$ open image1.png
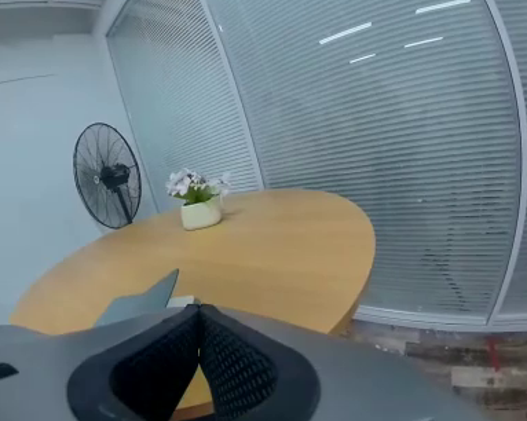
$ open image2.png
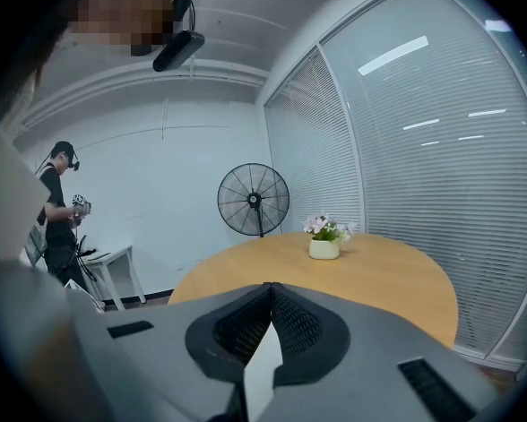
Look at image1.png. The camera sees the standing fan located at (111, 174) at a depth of 45.7 inches.
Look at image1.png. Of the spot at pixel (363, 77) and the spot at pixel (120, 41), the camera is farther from the spot at pixel (120, 41).
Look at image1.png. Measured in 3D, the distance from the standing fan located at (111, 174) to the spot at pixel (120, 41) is 44.9 inches.
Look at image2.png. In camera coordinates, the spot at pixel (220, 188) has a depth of 54.7 inches.
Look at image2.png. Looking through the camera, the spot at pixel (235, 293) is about 3.6 inches away.
